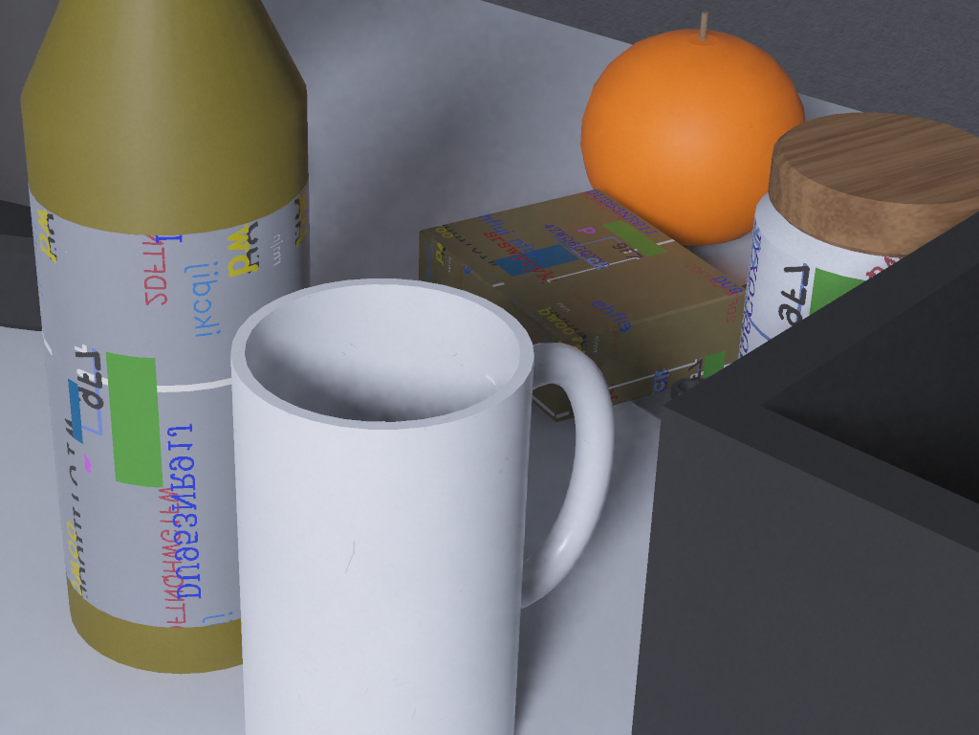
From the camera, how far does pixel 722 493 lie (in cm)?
37.7

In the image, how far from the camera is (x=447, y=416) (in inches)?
15.55

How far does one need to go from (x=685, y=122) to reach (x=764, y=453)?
31.4cm

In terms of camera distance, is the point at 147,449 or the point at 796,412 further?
the point at 147,449

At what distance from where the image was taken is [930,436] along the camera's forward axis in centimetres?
45.5

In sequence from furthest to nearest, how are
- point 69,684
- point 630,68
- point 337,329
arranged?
point 630,68, point 69,684, point 337,329

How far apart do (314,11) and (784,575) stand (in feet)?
1.959

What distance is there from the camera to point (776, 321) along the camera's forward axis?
0.502m

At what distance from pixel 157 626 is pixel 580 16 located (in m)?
3.205

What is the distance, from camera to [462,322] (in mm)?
443

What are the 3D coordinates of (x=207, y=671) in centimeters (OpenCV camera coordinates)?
(-7.2, 7.8, 49.0)

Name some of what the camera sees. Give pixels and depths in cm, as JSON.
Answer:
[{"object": "mug", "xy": [397, 507], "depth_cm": 40.0}]

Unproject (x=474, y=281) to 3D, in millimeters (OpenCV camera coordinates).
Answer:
(-5, -28, 622)

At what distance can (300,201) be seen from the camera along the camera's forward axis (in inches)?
17.66

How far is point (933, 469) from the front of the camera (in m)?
0.464

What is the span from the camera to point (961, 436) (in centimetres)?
47.0

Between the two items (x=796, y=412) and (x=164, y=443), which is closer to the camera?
(x=796, y=412)
